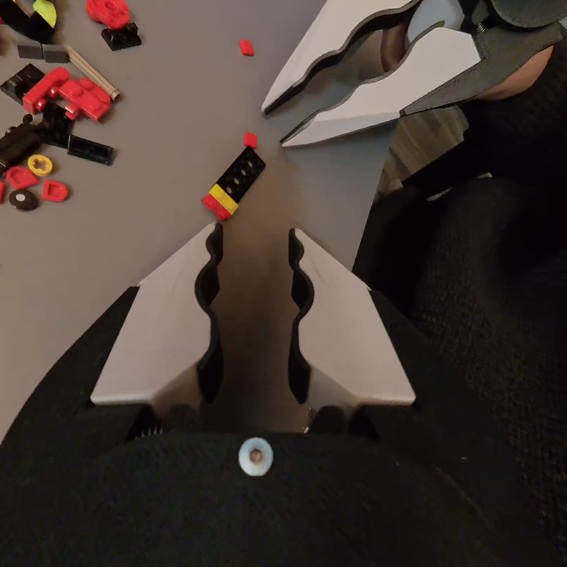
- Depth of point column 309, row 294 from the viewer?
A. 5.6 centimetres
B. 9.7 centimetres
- B.
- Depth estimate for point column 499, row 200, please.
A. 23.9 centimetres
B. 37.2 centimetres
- A.
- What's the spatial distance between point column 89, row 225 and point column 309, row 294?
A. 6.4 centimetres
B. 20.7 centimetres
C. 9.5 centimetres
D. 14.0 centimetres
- C.
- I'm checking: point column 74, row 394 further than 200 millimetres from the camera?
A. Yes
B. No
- B.
